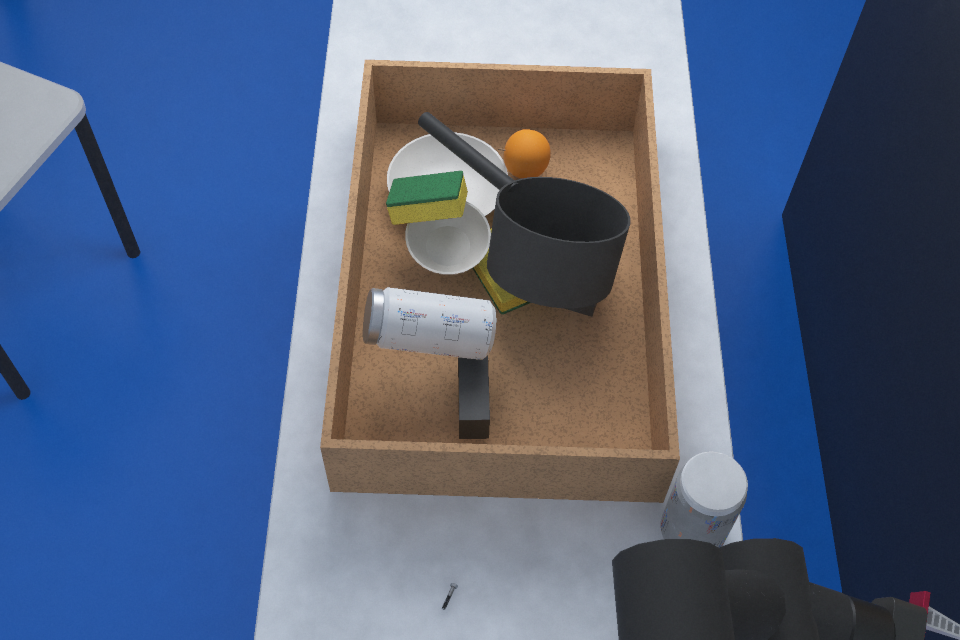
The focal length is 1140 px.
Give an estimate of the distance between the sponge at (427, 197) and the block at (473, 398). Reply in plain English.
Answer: That's roughly 0.27 m.
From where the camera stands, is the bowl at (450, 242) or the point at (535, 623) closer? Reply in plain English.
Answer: That would be the point at (535, 623).
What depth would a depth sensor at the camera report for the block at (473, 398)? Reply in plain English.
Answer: 1.37 m.
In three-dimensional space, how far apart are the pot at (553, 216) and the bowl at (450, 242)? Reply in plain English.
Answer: Looks like 0.14 m.
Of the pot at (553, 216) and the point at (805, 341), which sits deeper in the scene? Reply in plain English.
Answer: The point at (805, 341) is farther.
